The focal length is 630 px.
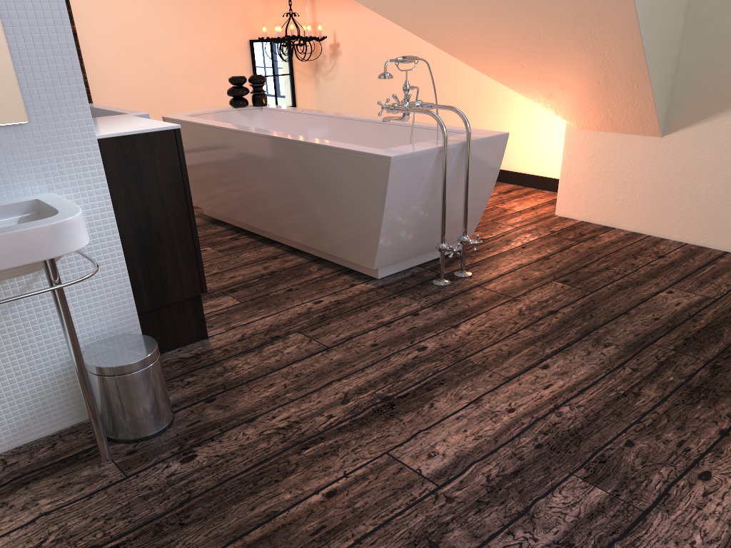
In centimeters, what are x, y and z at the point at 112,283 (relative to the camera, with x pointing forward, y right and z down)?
(197, -79, -5)

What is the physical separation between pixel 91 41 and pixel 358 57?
2.23m

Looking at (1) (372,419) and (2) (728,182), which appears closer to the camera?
(1) (372,419)

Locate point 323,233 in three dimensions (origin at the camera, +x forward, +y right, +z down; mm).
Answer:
(3175, -210, -329)

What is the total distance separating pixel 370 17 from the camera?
18.0 feet

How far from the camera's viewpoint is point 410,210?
287cm

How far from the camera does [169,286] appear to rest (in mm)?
2376

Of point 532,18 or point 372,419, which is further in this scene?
point 532,18

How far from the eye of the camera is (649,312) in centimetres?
269

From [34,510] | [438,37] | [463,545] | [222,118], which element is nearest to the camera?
[463,545]

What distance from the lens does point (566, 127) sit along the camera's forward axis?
12.5 feet

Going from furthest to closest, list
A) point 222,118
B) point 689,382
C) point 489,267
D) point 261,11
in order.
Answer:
point 261,11
point 222,118
point 489,267
point 689,382

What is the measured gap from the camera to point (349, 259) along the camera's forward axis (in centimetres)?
311

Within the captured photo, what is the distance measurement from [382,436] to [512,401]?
18.5 inches

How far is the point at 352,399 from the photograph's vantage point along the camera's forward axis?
7.02 ft

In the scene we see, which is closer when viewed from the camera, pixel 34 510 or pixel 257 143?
pixel 34 510

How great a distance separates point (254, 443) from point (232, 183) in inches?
82.8

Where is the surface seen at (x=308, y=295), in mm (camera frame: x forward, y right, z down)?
(2970, -270, -20)

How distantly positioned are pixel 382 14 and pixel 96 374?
3.06 m

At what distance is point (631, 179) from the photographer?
11.9 ft

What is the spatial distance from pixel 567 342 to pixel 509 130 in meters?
2.73

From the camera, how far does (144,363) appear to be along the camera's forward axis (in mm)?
1860

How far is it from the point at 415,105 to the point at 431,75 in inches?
6.8
